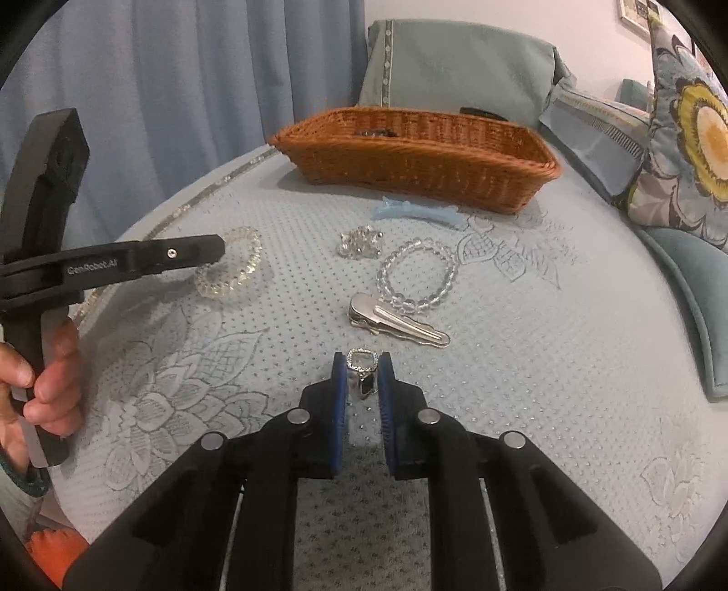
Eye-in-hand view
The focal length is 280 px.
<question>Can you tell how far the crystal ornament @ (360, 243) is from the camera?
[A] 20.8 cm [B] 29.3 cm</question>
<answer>A</answer>
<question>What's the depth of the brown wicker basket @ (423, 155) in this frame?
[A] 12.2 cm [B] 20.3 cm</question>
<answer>B</answer>
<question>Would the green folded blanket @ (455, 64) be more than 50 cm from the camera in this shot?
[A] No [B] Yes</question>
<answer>B</answer>
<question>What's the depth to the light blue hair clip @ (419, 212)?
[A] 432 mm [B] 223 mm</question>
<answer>B</answer>
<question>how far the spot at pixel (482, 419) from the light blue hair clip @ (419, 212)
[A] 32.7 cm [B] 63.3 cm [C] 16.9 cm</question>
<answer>C</answer>
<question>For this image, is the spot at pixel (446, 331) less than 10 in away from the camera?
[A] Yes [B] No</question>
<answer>A</answer>
